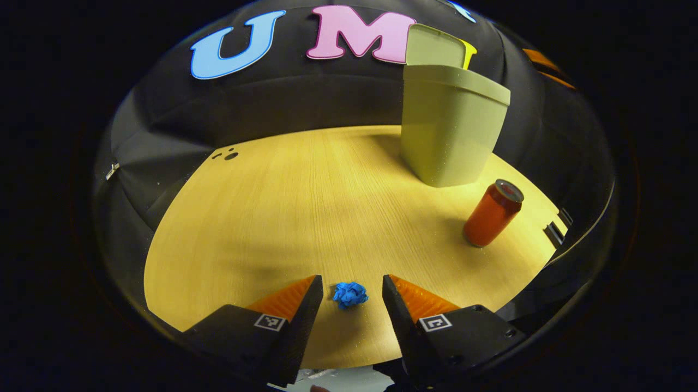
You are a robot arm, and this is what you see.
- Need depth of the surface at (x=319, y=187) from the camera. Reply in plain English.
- The depth is 13.4 in.
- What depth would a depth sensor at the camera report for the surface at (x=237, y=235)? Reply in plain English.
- It's about 9.6 in away.
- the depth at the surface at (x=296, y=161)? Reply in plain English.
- The camera is 16.7 in from the surface at (x=296, y=161).
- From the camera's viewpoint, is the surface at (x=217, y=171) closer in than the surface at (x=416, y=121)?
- no
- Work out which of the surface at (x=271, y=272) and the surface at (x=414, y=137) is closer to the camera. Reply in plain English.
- The surface at (x=271, y=272) sits closer.
